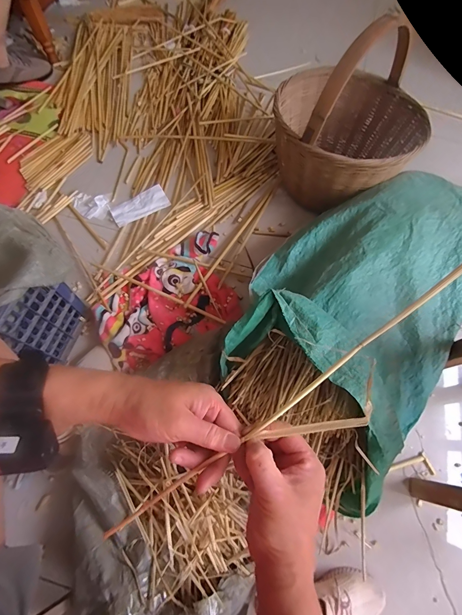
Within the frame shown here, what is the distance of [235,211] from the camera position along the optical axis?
3.200ft

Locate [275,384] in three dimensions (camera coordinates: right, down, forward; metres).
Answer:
(0.084, 0.146, 0.577)

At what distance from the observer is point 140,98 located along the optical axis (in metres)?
1.168

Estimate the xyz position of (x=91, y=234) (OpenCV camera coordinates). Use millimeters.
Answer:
(-421, -221, 916)

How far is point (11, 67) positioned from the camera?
1093 millimetres

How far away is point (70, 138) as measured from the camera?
3.456 ft

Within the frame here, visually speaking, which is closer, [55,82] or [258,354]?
[258,354]

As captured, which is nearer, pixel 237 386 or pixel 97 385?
pixel 97 385

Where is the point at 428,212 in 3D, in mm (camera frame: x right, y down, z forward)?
(462, -223, 714)

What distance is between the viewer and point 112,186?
985mm

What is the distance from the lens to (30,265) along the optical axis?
1.741ft

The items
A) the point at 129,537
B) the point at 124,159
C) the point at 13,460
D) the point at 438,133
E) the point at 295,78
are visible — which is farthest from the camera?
the point at 438,133

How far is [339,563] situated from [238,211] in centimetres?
92.7

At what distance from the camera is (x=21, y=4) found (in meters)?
1.055

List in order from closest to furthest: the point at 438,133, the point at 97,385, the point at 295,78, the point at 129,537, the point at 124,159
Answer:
the point at 97,385
the point at 129,537
the point at 295,78
the point at 124,159
the point at 438,133

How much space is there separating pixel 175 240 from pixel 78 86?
78.5cm

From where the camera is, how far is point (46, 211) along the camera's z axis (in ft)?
3.025

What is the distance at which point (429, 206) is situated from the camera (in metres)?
0.724

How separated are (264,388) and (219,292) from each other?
33.2cm

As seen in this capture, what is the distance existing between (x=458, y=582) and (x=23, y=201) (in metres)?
1.451

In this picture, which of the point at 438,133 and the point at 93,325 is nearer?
the point at 93,325

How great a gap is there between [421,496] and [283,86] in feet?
3.590

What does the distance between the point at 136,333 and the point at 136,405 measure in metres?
0.515
